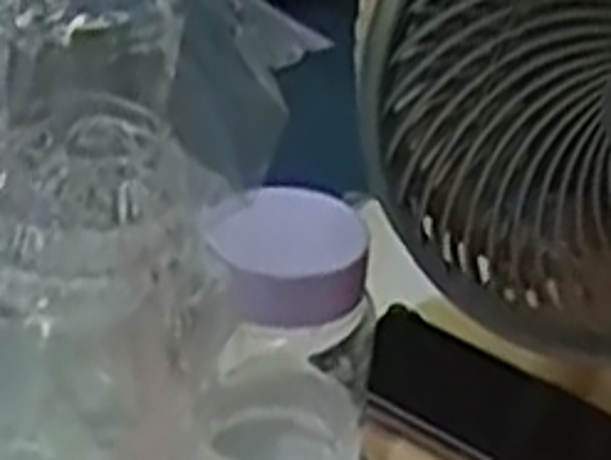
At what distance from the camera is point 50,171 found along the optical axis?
430 millimetres

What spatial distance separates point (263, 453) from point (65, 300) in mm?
195

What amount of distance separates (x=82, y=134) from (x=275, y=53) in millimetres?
71

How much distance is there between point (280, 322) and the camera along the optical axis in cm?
54.2

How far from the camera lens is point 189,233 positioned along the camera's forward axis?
1.516ft

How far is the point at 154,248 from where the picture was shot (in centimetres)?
44.7

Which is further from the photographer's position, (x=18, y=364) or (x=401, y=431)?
(x=401, y=431)

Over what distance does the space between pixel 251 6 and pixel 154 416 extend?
0.502 ft

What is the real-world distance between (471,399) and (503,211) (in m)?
0.18

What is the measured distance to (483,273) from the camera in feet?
1.92

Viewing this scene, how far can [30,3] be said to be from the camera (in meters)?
0.41

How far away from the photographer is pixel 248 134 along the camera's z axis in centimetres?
45.7

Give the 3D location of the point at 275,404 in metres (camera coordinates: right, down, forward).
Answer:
(-0.013, 0.078, 0.628)

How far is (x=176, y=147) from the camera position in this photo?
0.46 meters

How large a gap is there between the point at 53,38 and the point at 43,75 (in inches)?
0.44

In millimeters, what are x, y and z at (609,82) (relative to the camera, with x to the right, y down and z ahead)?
(106, -51, 492)

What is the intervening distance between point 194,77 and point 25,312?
9.0cm

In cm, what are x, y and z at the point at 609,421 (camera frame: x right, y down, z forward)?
(14.3, 9.0, 65.4)

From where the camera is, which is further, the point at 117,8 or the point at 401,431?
the point at 401,431

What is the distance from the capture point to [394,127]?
0.49m
